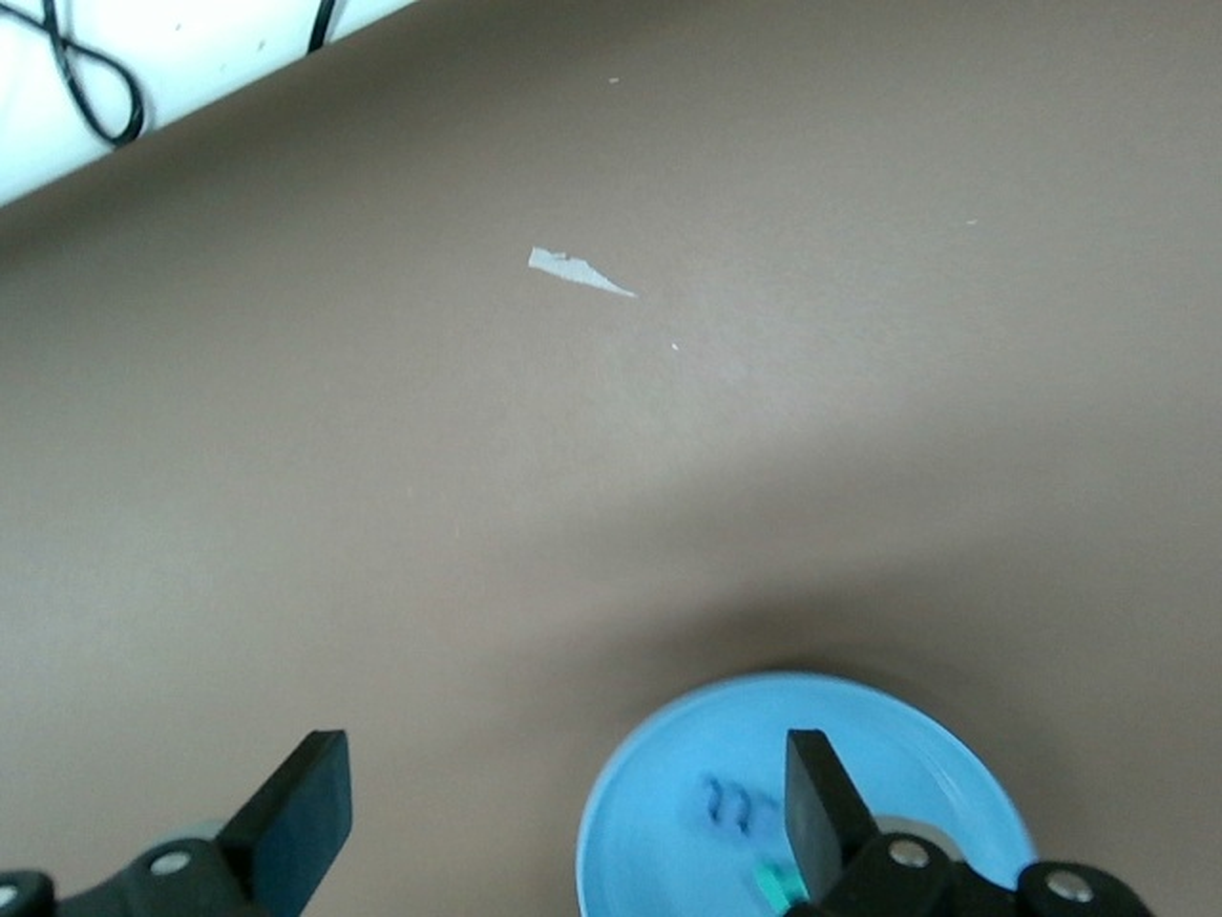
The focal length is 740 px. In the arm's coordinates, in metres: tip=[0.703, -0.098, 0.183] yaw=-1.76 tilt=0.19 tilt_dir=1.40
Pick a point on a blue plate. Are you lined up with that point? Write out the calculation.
Blue plate: pixel (680, 839)
Where the gripper would land: (670, 562)
Error right in the picture ≈ 0.004 m
Error up in the picture ≈ -0.129 m
Picture right, in the arm's axes = (cos(yaw), sin(yaw)) = (cos(-1.76), sin(-1.76)) = (-0.188, -0.982)
Picture up, in the arm's axes = (-sin(yaw), cos(yaw)) = (0.982, -0.188)
Move = error right * picture right + error up * picture up = 0.004 * (-0.188, -0.982) + (-0.129) * (0.982, -0.188) = (-0.127, 0.020) m
New position = tip + move = (0.703, -0.098) + (-0.127, 0.020) = (0.576, -0.078) m
Length of the move = sqrt((-0.127)^2 + 0.020^2) = 0.129 m
Lined up (within 0.02 m)? 0.129 >= 0.02, so no
